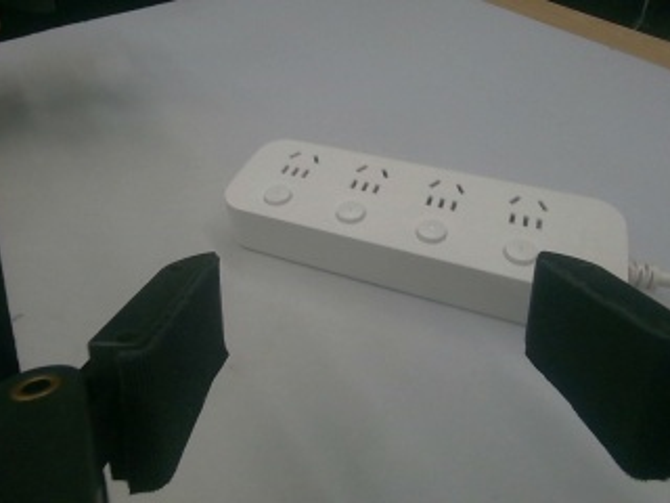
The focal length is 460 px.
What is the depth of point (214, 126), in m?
0.357
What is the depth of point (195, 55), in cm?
45.0
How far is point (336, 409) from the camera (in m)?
0.197
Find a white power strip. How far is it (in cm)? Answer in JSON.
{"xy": [436, 233], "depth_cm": 21.8}
